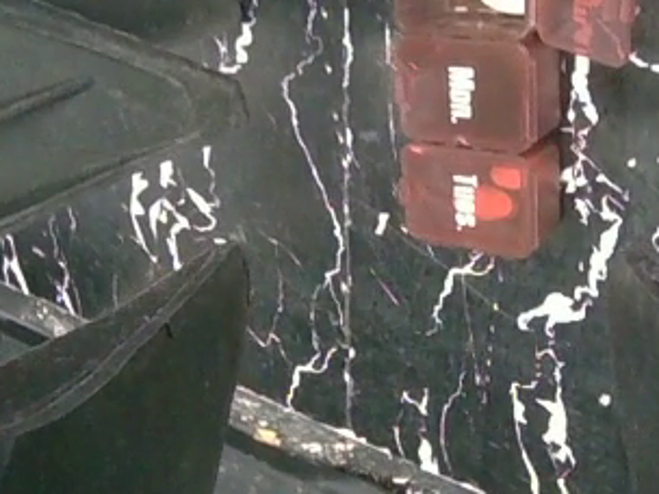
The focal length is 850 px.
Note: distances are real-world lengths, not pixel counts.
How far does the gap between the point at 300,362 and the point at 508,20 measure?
0.544 feet

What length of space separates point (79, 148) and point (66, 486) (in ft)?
0.408

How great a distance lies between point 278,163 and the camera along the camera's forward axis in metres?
0.293

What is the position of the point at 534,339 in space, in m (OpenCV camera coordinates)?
(0.062, 0.028, 0.254)

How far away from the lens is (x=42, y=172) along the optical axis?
19.7 cm

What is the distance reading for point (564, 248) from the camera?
23.6 cm

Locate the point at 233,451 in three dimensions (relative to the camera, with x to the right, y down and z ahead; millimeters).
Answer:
(-40, 86, 382)

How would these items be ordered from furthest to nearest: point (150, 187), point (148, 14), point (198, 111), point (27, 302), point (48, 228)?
point (27, 302)
point (48, 228)
point (150, 187)
point (148, 14)
point (198, 111)

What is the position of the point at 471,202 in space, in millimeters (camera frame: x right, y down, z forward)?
(37, -12, 221)

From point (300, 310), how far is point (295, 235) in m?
0.030

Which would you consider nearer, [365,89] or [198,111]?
[198,111]

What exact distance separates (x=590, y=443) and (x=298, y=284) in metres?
0.114

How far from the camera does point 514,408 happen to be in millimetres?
270

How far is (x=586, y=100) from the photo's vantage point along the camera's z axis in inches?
8.43

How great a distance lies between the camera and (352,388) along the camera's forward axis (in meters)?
0.313

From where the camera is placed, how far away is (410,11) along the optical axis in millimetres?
214

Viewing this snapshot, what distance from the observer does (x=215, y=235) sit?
32.8cm

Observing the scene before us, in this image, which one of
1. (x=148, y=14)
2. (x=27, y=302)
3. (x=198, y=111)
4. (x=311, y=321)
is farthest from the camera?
(x=27, y=302)

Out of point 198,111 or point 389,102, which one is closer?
point 198,111

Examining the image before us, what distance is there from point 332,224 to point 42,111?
119mm

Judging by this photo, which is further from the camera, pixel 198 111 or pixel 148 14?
pixel 148 14

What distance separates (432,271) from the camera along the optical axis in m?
0.269
